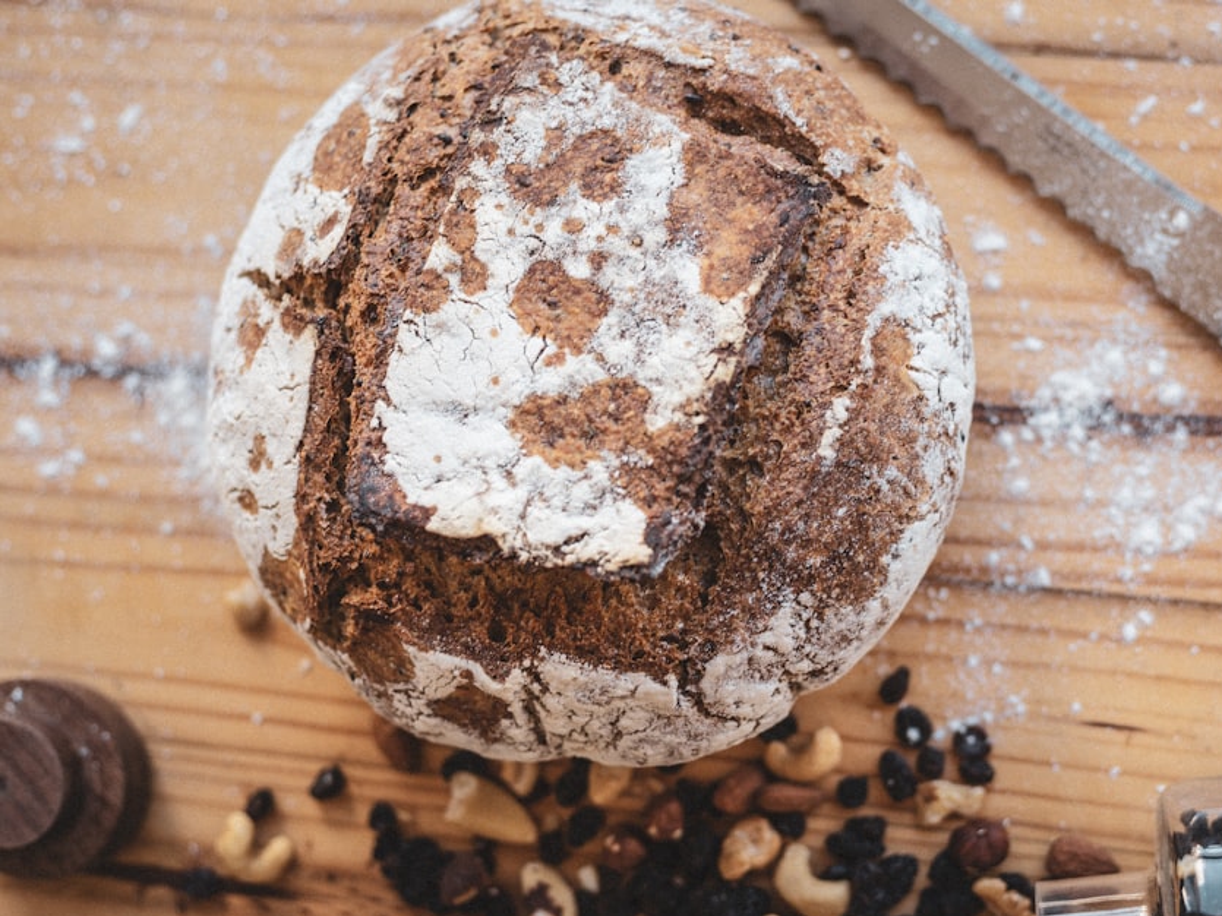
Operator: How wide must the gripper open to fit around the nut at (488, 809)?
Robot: 1.4 centimetres
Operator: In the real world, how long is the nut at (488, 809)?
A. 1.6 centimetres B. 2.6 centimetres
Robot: B
